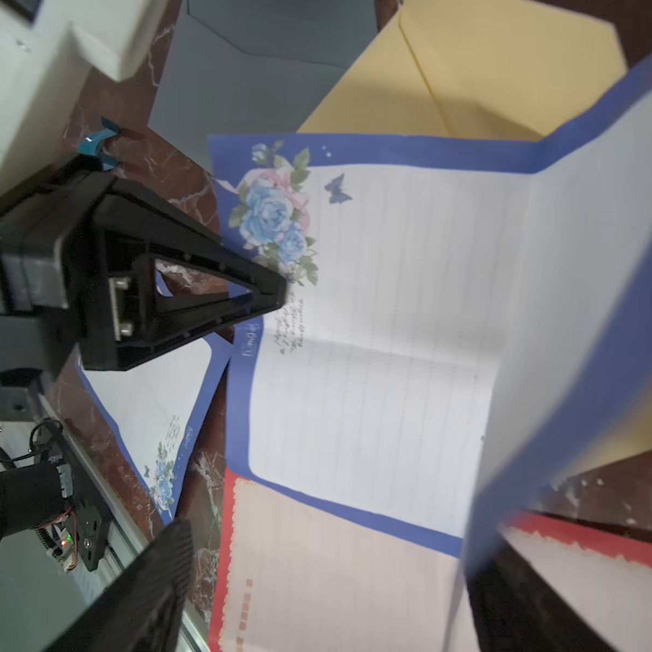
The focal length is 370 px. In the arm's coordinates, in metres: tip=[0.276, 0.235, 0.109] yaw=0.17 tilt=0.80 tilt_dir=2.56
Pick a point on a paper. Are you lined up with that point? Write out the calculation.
Paper: at (153, 399)
Spot straight below the gripper: (447, 455)
Error right in the image ~ -0.262 m
Error up in the image ~ 0.001 m
Image right, in the arm's axes = (cos(yaw), sin(yaw)) = (cos(0.17), sin(0.17)) = (0.986, 0.169)
Image up, in the arm's axes = (-sin(yaw), cos(yaw)) = (-0.169, 0.986)
Move = error right * image right + error up * image up = -0.262 * (0.986, 0.169) + 0.001 * (-0.169, 0.986) = (-0.259, -0.043) m
New position = tip + move = (0.276, 0.235) + (-0.259, -0.043) = (0.017, 0.192) m
Distance to move = sqrt((-0.259)**2 + (-0.043)**2) = 0.263 m
Lined up (within 0.02 m)? 0.263 >= 0.02, so no
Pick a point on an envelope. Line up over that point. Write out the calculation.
Envelope: at (468, 69)
Spot straight below the gripper: (447, 455)
Error right in the image ~ 0.011 m
Error up in the image ~ 0.166 m
Image right, in the arm's axes = (cos(yaw), sin(yaw)) = (cos(0.17), sin(0.17)) = (0.986, 0.169)
Image up, in the arm's axes = (-sin(yaw), cos(yaw)) = (-0.169, 0.986)
Move = error right * image right + error up * image up = 0.011 * (0.986, 0.169) + 0.166 * (-0.169, 0.986) = (-0.017, 0.166) m
New position = tip + move = (0.276, 0.235) + (-0.017, 0.166) = (0.259, 0.401) m
Distance to move = sqrt((-0.017)**2 + 0.166**2) = 0.167 m
Lined up before the move (within 0.02 m)? 0.167 >= 0.02, so no
